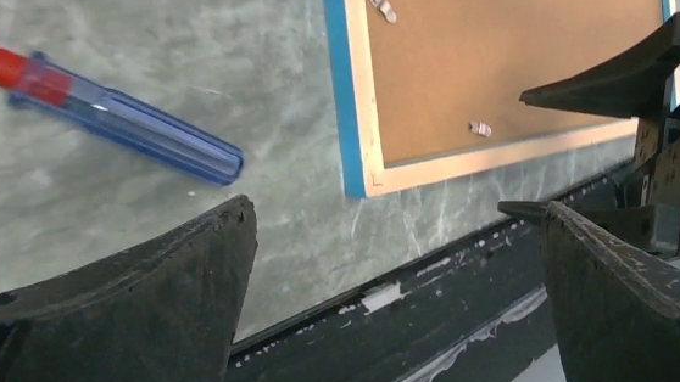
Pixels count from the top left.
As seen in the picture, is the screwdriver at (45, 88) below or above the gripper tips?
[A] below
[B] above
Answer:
B
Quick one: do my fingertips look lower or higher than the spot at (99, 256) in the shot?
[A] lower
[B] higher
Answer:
B
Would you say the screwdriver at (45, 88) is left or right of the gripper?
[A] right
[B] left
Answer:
B
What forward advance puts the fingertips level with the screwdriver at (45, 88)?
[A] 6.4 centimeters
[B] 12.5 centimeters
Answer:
A
